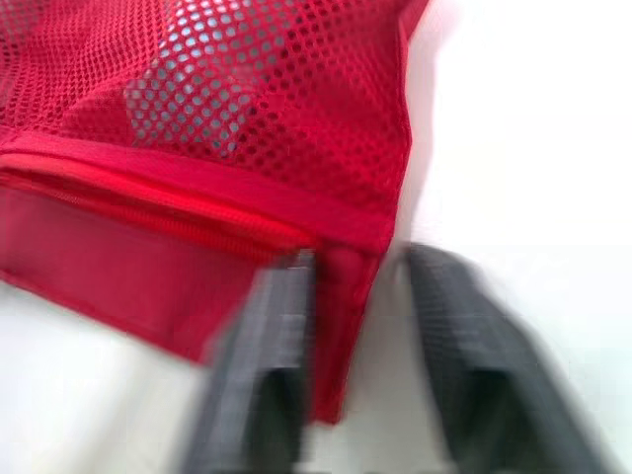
Q1. Could you tell me how far apart the surface at column 452, row 309 and the surface at column 95, row 425 really are (inches)? Digits only.
A1. 4.2

Q2. Measure the surface at column 450, row 324 to the surface at column 144, row 169, straight line. Use inches. Digits only.
A2. 3.5

Q3. How far would I have to move to get from the surface at column 31, row 251 to the surface at column 548, row 203 in a straight line (inches)? Digits only.
A3. 6.2

